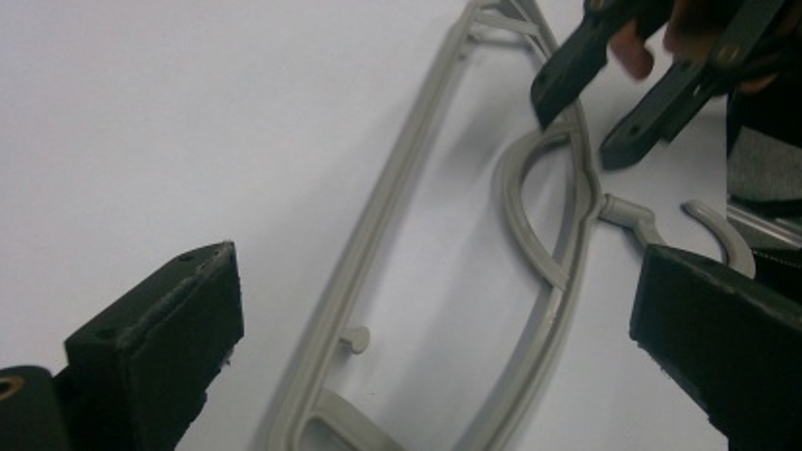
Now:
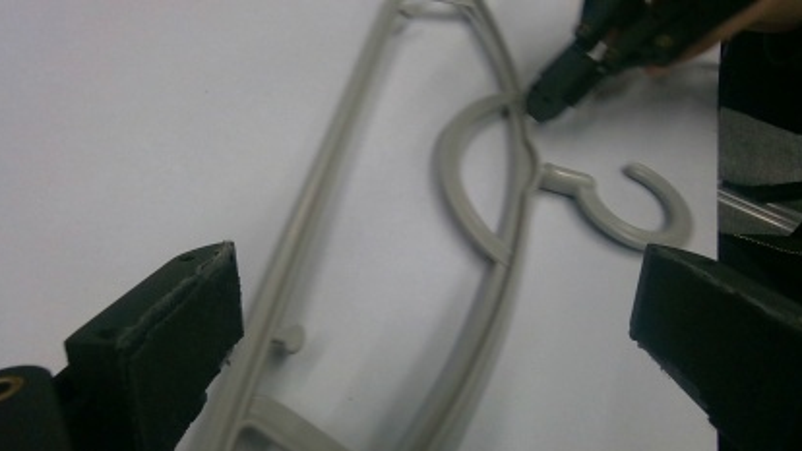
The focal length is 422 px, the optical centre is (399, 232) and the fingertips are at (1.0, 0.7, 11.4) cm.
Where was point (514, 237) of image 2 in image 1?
[572, 264]
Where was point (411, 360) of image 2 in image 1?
[469, 367]
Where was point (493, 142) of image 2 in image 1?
[554, 169]
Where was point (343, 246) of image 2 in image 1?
[406, 257]
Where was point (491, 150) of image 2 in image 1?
[551, 176]
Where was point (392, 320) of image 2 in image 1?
[452, 328]
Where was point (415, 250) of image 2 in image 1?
[476, 267]
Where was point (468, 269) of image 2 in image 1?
[526, 289]
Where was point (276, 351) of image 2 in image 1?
[342, 349]
